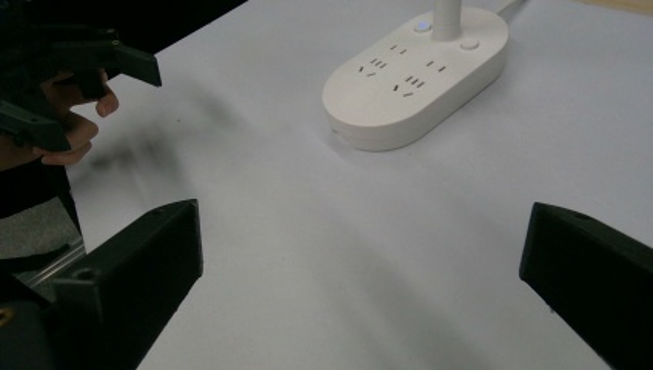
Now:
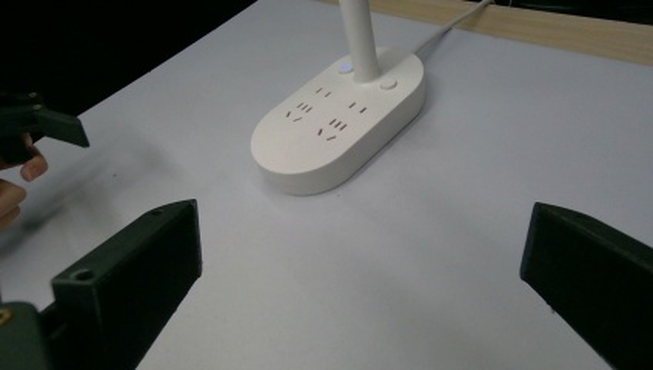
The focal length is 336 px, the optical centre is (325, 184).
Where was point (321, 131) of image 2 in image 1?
[396, 87]
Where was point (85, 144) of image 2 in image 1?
[158, 83]
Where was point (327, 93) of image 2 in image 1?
[402, 50]
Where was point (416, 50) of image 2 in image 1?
[499, 10]
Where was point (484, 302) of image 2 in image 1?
hidden
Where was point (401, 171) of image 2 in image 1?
[477, 134]
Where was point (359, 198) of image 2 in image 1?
[432, 157]
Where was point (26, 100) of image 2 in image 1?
[105, 35]
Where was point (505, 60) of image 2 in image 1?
[598, 27]
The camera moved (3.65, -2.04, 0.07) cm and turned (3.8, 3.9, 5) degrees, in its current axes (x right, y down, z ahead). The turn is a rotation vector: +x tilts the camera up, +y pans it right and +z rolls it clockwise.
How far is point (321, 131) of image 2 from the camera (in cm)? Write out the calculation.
In image 1: (396, 87)
Lens distortion: small
Corrected for the turn = (396, 87) rotated by (-3.8, -3.9, -5) degrees = (364, 107)
Parallax in x = 364 - 321 = 43 px
Pixels from centre = 364 - 325 = 39 px
Depth = (focal length * move right - pixels from centre * move ahead) / parallax = (336 * 3.65 - 39 * 0.07) / 43 = (1226.4 - 2.73) / 43 = 1223.67 / 43 = 28.5 cm
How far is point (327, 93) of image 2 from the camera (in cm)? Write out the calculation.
In image 1: (402, 50)
Lens distortion: small
Corrected for the turn = (402, 50) rotated by (-3.8, -3.9, -5) degrees = (366, 72)
Parallax in x = 366 - 327 = 39 px
Pixels from centre = 366 - 325 = 41 px
Depth = (focal length * move right - pixels from centre * move ahead) / parallax = (336 * 3.65 - 41 * 0.07) / 39 = (1226.4 - 2.87) / 39 = 1223.53 / 39 = 31.4 cm
